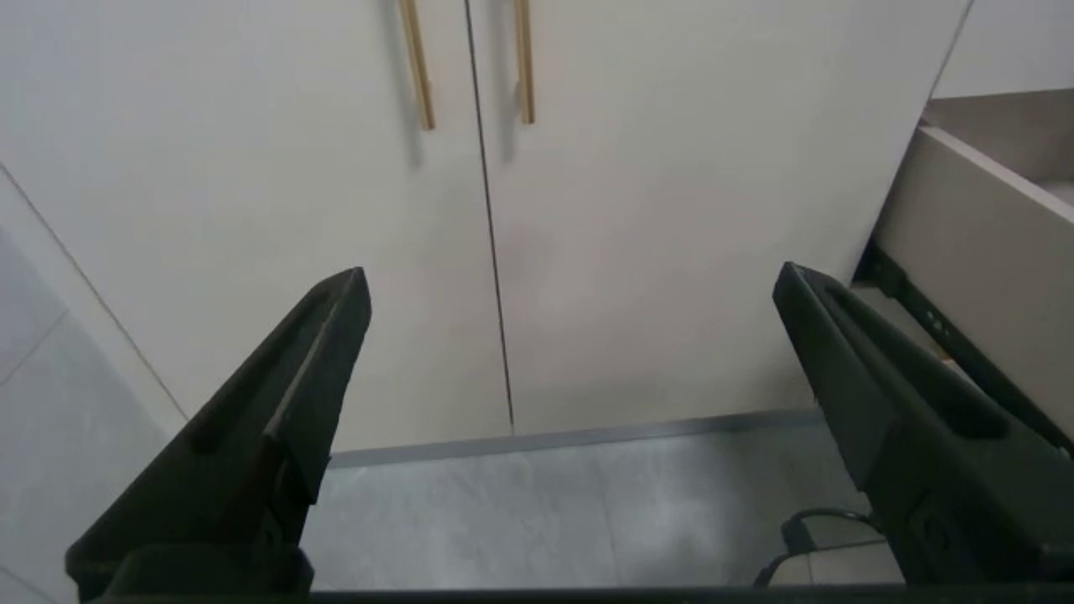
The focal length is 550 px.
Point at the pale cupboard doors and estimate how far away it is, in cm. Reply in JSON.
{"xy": [673, 252], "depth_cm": 57.4}
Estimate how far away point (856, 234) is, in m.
0.581
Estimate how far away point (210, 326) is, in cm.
57.1
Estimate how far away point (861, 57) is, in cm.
46.1
